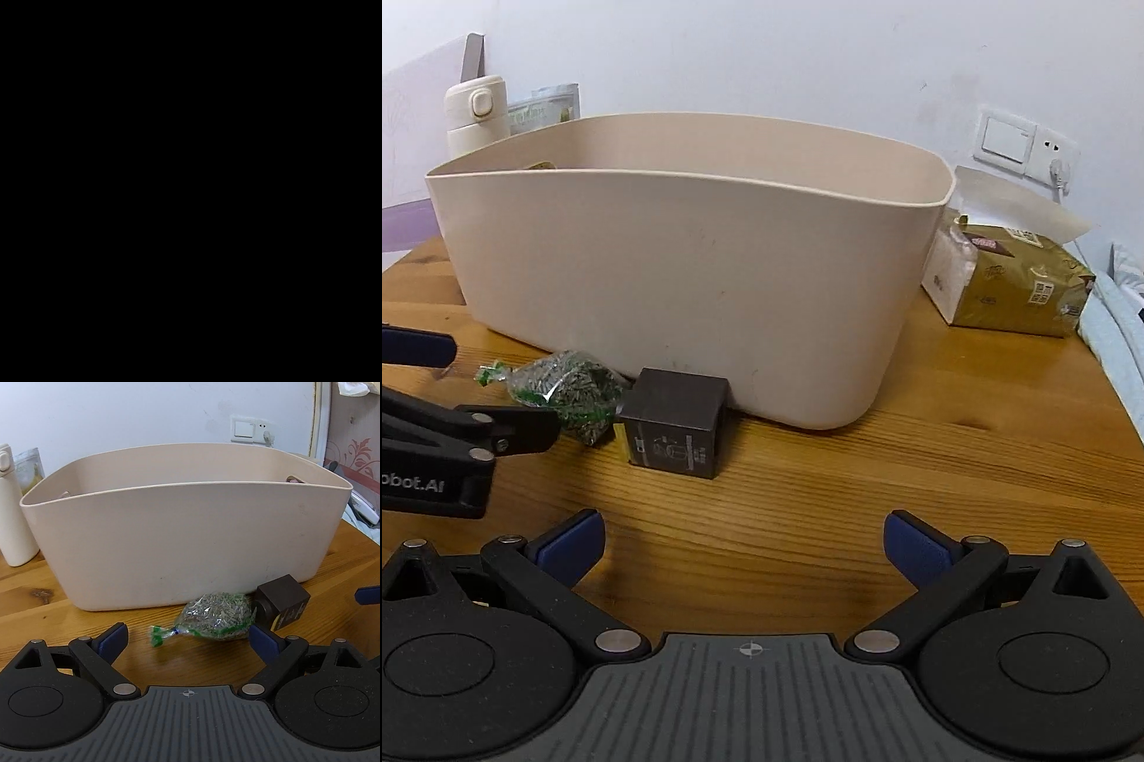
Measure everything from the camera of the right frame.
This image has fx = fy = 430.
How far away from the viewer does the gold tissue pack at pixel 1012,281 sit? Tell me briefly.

The z-distance from the camera to the gold tissue pack at pixel 1012,281 is 270mm.

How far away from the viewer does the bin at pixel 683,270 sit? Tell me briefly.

The z-distance from the camera to the bin at pixel 683,270 is 156mm.

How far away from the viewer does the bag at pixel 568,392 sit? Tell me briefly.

The z-distance from the camera to the bag at pixel 568,392 is 174mm.

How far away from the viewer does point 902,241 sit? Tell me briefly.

The z-distance from the camera to point 902,241 is 134mm.

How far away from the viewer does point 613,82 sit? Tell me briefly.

The z-distance from the camera to point 613,82 is 510mm.

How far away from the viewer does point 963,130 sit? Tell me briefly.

The z-distance from the camera to point 963,130 is 495mm.

